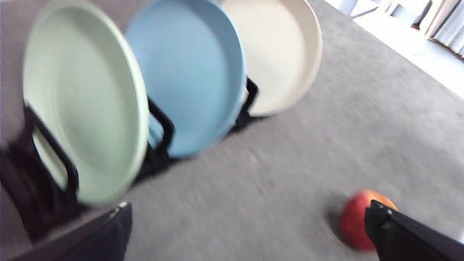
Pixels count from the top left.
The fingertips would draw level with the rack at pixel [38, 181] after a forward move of 23.4 centimetres.
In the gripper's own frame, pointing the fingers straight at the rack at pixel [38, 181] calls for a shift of 23.5 centimetres left and 10.4 centimetres down.
